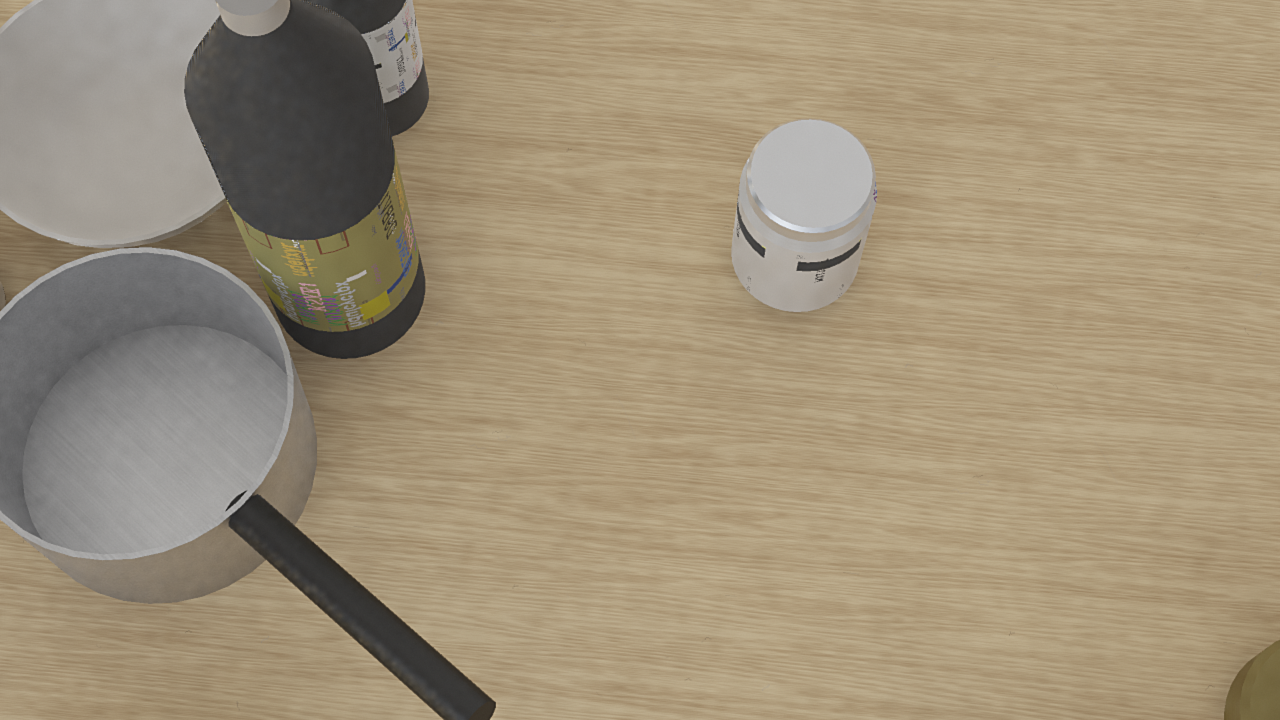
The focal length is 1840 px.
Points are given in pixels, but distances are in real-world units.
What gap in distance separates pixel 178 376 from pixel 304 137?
26.3cm

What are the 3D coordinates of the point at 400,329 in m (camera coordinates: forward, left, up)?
(1.045, 0.136, 0.017)

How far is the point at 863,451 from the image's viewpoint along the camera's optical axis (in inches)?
40.58

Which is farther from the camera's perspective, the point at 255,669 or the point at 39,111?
the point at 39,111

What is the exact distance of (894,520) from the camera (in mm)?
1016

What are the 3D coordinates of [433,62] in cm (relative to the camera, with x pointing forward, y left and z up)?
(112.2, 12.6, 18.1)

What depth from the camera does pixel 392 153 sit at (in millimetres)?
913

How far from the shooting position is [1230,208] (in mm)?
1090

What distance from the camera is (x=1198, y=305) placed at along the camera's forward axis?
3.497 ft

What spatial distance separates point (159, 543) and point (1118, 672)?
0.522 metres

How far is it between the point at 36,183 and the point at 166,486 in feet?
0.660

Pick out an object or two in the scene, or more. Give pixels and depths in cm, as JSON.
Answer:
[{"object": "pot", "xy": [167, 445], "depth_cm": 102.4}, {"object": "jar", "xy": [803, 214], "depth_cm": 96.8}]

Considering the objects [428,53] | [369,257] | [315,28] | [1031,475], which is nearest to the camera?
[315,28]

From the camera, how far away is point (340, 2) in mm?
970

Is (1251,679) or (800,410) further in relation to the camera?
(800,410)

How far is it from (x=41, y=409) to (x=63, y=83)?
0.664ft

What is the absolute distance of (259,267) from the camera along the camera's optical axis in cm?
97.0

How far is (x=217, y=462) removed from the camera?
3.349 ft
